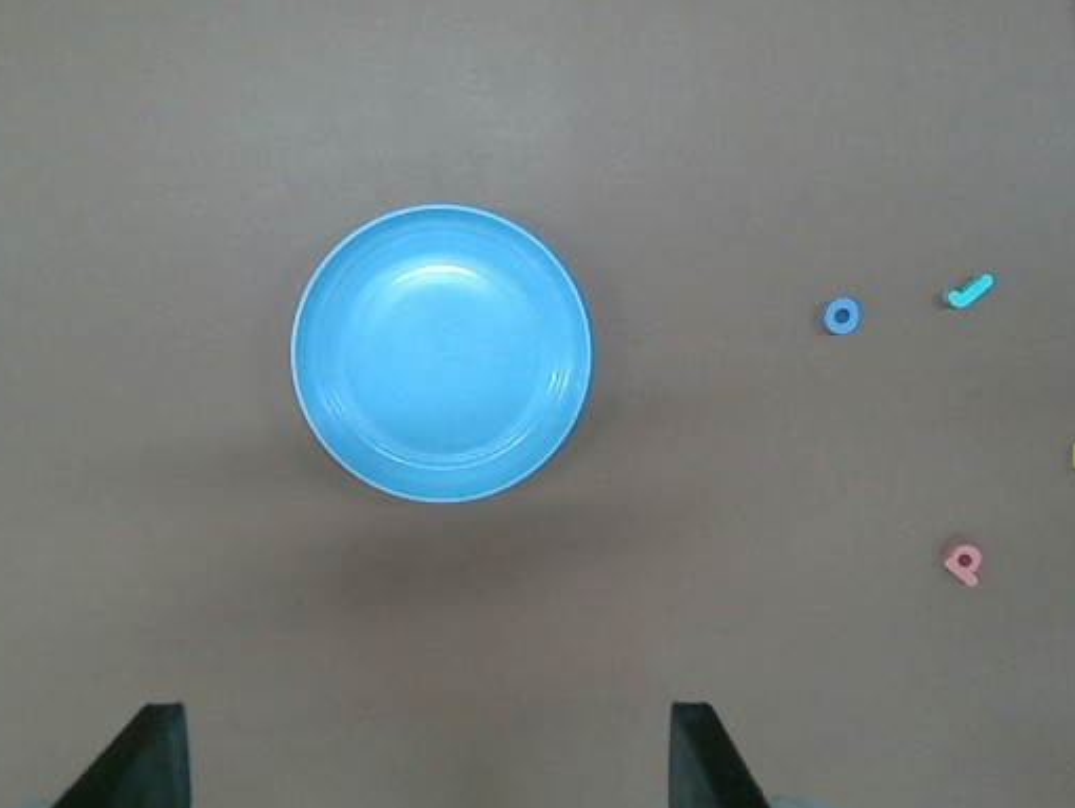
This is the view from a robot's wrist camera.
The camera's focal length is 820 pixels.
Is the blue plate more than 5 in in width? Yes
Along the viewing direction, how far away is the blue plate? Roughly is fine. 22 in
